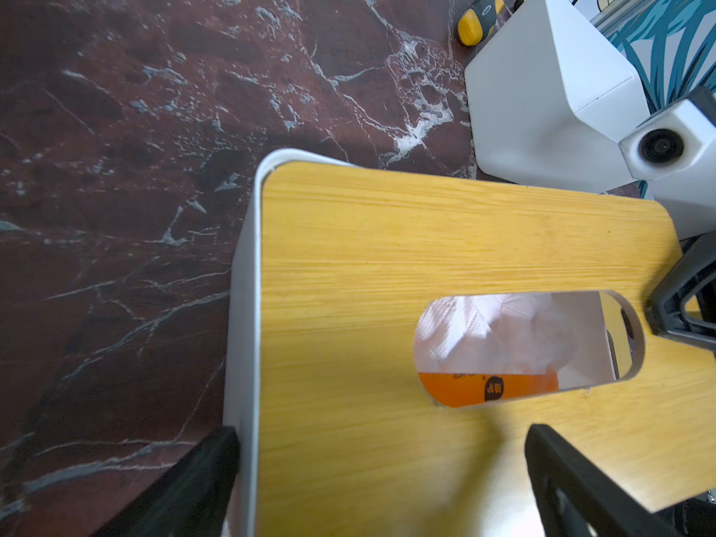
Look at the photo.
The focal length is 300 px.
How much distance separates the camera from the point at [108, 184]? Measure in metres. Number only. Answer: 0.159
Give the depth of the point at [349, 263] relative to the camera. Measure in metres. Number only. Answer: 0.098
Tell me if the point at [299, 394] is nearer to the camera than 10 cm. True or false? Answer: True
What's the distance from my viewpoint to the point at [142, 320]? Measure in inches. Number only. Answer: 6.1
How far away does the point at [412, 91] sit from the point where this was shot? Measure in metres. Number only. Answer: 0.279
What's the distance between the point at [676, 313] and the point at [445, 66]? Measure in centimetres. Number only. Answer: 29.4
